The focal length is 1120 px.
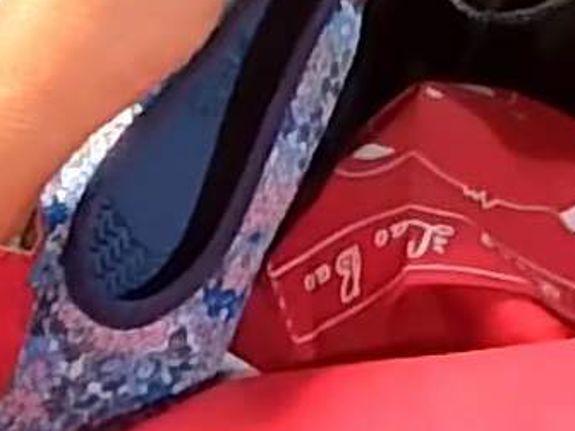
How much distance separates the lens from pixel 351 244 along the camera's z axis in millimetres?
398

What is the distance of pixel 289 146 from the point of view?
15.96 inches

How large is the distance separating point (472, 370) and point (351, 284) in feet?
0.216

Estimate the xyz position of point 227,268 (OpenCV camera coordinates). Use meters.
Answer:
(-0.022, 0.019, 0.403)

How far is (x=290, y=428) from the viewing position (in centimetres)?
35.3

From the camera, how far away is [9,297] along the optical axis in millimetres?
354

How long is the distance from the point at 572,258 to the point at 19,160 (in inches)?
8.35

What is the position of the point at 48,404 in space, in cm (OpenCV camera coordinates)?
(-8.1, 6.4, 38.7)

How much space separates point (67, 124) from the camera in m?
0.331

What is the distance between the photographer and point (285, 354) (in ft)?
1.355

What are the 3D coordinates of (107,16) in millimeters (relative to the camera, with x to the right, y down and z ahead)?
(-53, -59, 325)

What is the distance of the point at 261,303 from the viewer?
0.420m

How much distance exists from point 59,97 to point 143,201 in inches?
4.02

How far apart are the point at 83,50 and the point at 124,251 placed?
113mm

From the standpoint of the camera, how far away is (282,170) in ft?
1.330

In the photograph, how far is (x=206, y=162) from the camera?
0.430m

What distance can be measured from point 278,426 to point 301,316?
65mm

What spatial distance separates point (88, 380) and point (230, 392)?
5.1 centimetres
